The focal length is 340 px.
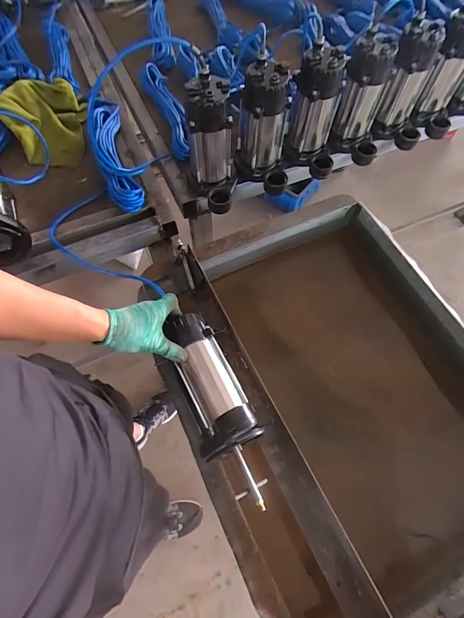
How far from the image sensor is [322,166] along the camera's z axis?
875 millimetres

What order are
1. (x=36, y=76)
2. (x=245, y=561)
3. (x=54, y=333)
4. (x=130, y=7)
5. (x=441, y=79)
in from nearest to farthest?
1. (x=54, y=333)
2. (x=245, y=561)
3. (x=441, y=79)
4. (x=36, y=76)
5. (x=130, y=7)

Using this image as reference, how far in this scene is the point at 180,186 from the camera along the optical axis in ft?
2.917

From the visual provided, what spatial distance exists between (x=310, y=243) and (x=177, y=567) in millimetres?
1174

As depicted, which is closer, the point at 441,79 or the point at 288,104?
the point at 288,104

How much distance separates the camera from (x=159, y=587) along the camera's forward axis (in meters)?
1.155

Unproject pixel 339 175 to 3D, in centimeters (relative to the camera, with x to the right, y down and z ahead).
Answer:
(64.2, -79.6, 203.7)

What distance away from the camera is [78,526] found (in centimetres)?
33.8

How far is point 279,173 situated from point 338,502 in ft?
2.504

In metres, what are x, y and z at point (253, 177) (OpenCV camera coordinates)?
(0.054, -0.331, 0.860)

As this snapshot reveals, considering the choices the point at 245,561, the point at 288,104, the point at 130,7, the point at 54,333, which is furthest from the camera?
the point at 130,7

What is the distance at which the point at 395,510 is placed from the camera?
70.0 cm

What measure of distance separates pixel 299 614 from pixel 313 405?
40.0 centimetres

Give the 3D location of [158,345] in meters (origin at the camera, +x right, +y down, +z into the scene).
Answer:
(-0.116, 0.058, 0.541)

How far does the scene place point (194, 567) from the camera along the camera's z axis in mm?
1182

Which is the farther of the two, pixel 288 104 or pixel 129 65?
pixel 129 65

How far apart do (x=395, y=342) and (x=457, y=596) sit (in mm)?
497

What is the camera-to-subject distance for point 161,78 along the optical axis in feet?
3.267

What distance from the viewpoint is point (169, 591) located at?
114.4cm

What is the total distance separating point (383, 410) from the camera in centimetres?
77.8

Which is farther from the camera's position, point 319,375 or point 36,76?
point 36,76

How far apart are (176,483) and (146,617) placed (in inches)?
15.38

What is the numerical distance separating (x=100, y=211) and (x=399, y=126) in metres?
0.814
